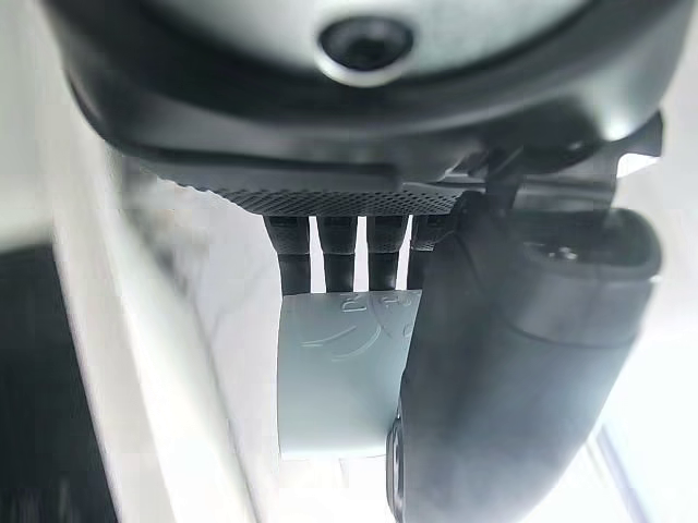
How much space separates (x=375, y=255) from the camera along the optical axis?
0.157 metres

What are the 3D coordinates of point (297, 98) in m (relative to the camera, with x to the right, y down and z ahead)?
(-0.010, -0.027, 0.050)

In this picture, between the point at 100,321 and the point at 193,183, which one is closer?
the point at 193,183

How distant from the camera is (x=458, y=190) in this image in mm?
87

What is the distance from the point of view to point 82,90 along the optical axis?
48 millimetres

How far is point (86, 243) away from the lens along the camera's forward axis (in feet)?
0.939

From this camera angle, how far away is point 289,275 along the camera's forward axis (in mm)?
151

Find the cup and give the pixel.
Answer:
[338,375]

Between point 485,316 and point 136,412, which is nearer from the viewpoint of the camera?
point 485,316

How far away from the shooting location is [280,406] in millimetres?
107

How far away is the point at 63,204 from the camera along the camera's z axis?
0.973 ft

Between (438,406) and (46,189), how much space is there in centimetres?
41.5

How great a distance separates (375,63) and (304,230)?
102mm

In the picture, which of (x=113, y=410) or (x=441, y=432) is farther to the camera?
(x=113, y=410)

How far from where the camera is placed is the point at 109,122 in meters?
0.051

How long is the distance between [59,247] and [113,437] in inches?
6.98

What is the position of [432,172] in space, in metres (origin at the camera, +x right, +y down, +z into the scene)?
(0.012, -0.018, 0.059)

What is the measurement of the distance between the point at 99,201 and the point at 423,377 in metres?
0.346
